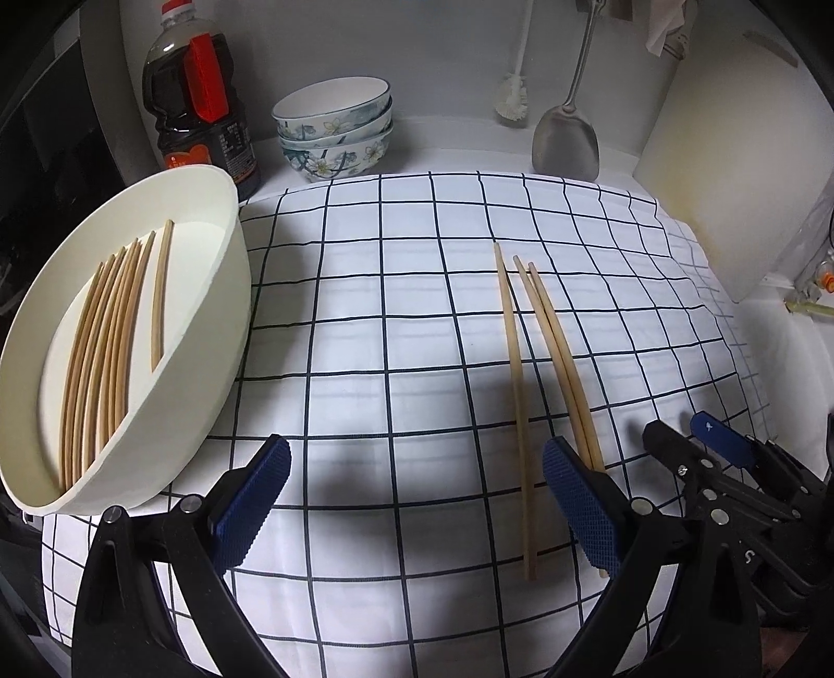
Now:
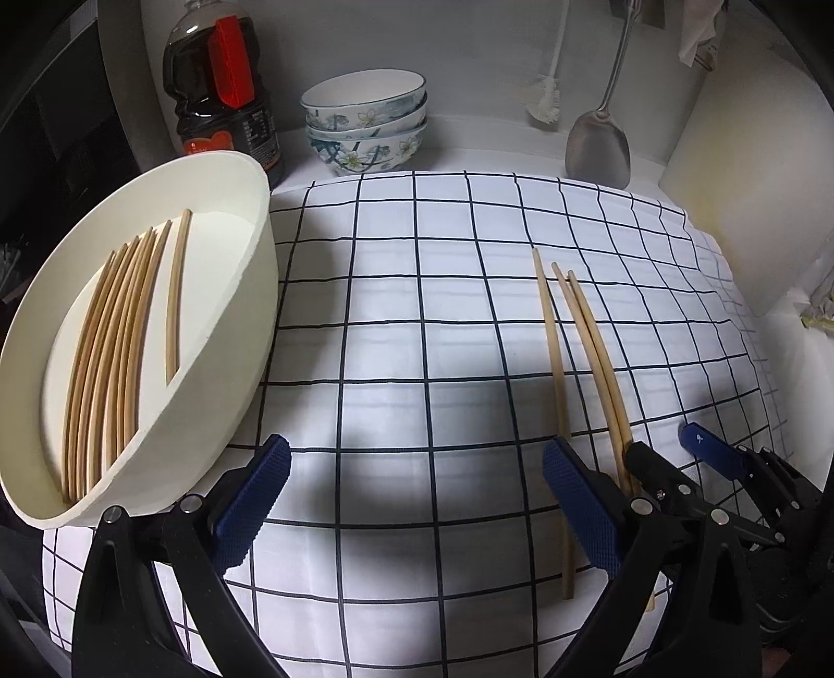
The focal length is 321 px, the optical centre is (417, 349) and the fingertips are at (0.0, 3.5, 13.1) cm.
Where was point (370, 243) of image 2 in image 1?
[337, 246]
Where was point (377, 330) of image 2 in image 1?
[342, 326]
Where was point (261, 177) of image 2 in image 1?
[230, 189]
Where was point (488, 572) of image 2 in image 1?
[450, 553]
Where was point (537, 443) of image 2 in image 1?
[495, 429]
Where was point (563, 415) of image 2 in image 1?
[521, 401]
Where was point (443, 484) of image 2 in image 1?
[404, 468]
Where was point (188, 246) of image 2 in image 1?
[170, 255]
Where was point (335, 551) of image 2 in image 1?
[304, 532]
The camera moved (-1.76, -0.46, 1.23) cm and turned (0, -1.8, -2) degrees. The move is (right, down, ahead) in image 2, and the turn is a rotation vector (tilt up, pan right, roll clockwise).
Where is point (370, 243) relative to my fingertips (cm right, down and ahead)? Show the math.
In image 1: (337, 246)
Lens distortion: too large to triangulate
Depth: about 23.2 cm
Right of the camera: about -3.6 cm
Down from the camera: about -8.0 cm
From the fingertips = (right, down, depth) - fingertips = (-3.6, -8.0, 23.2) - (0.0, 3.5, 13.1) = (-3.6, -11.5, 10.1) cm
Would closing now pinch that exact spot? no
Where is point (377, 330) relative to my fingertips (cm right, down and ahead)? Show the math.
In image 1: (342, 326)
Lens distortion: small
Without the rotation = (342, 326) rotated by (0, 1.8, 2) degrees = (353, 324)
Shift in x = 353 - 377 = -24 px
Pixels from centre = 353 - 417 = -64 px
Depth = (focal length * move right - pixels from centre * move ahead) / shift = (321 * (-1.76) - (-64) * 1.23) / (-24) = (-564.96 - (-78.72)) / (-24) = -486.24 / (-24) = 20.3 cm
Right of the camera = (x - centre x) * depth / focal length = (377 - 417) * 20.3 / 321 = -2.5 cm
Down from the camera = (y - centre y) * depth / focal length = (330 - 349) * 20.3 / 321 = -1.2 cm
From the fingertips = (right, down, depth) - fingertips = (-2.5, -1.2, 20.3) - (0.0, 3.5, 13.1) = (-2.5, -4.7, 7.2) cm
Would closing now pinch that exact spot? no
